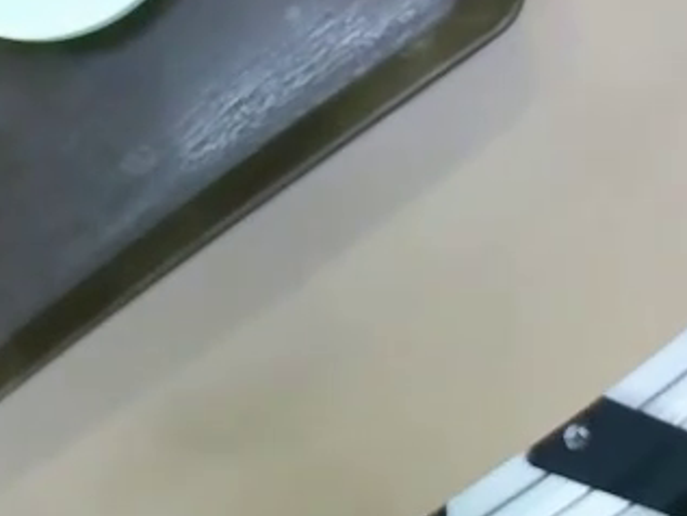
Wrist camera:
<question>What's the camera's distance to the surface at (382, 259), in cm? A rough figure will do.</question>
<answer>Seen from the camera, the surface at (382, 259) lies at a depth of 34 cm.</answer>
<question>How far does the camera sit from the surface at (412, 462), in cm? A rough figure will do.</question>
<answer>The camera is separated from the surface at (412, 462) by 35 cm.</answer>
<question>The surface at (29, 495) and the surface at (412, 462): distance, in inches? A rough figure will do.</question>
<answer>The segment joining the surface at (29, 495) and the surface at (412, 462) has a length of 7 in.</answer>
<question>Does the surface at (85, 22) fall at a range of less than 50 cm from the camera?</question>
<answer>yes</answer>
